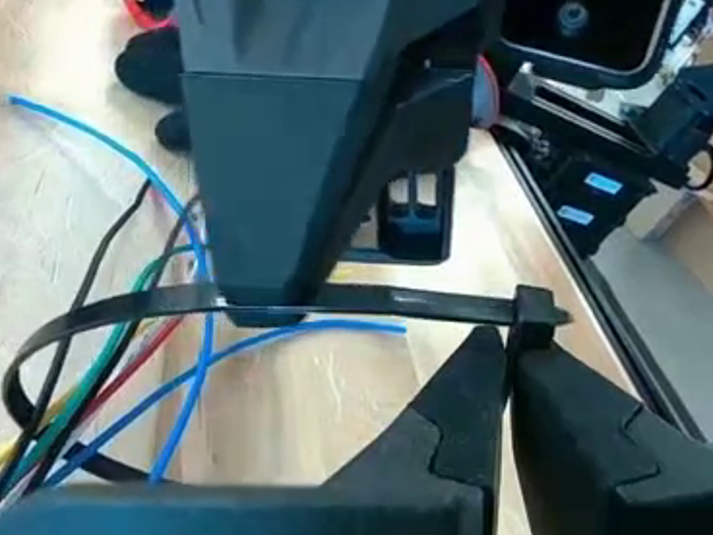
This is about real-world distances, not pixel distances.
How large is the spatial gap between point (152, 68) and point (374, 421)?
0.188 meters

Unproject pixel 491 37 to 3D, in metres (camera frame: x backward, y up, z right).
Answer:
(-0.152, 0.058, 0.034)

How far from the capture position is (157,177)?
267mm

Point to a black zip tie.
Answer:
[322, 299]

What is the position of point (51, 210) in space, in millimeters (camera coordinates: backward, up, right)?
(-230, 20, -103)

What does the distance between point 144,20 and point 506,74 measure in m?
0.280

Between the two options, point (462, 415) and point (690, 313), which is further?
point (690, 313)

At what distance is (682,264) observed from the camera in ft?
8.413

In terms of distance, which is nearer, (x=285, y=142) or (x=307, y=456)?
(x=285, y=142)

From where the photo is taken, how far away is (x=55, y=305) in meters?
0.205

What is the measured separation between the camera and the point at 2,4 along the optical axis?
30.2 cm

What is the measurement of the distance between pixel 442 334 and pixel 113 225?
0.140 m

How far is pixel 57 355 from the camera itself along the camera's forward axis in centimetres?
19.0

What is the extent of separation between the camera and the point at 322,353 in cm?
24.0

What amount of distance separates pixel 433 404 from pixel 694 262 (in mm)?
2830

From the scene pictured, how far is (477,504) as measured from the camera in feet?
0.114

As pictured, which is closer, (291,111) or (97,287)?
(291,111)

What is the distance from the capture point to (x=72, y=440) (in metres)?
0.179
